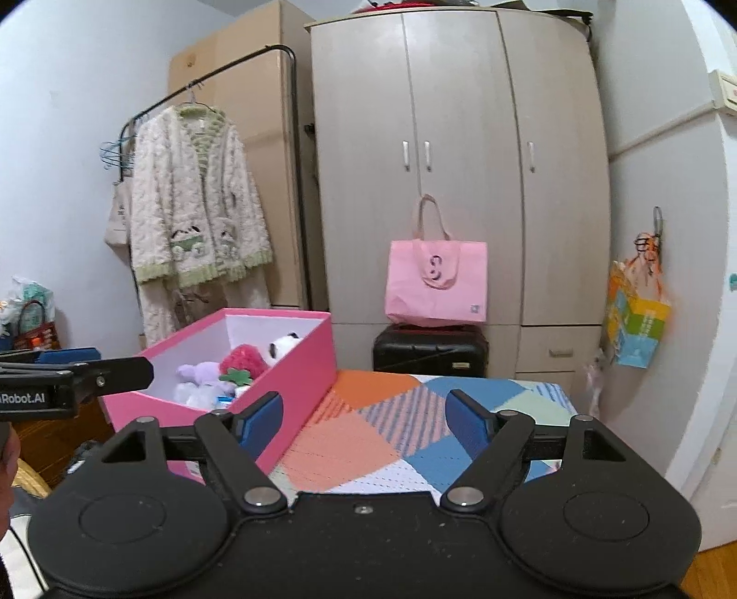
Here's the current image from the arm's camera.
Prompt: How far does the camera sit from the spot at pixel (432, 130)?
Response: 99.4 centimeters

Prompt: What distance is the spot at pixel (546, 410) from the camera at?
Response: 40.9 centimeters

Prompt: If you measured from the camera, would the spot at pixel (89, 471) or the spot at pixel (360, 426) be closer?
Response: the spot at pixel (89, 471)

Prompt: Could you work out the distance between the spot at pixel (432, 130) and the spot at pixel (546, 410)?
Response: 95.1 centimeters

Prompt: camera to the spot at pixel (265, 210) distance pls
Response: 131.7 centimeters

Prompt: Tell me the distance from the viewpoint to the spot at pixel (367, 306).
Response: 123.0 centimeters

Prompt: From this vantage point, how far off is the spot at pixel (153, 201)?
Response: 86.0 centimeters

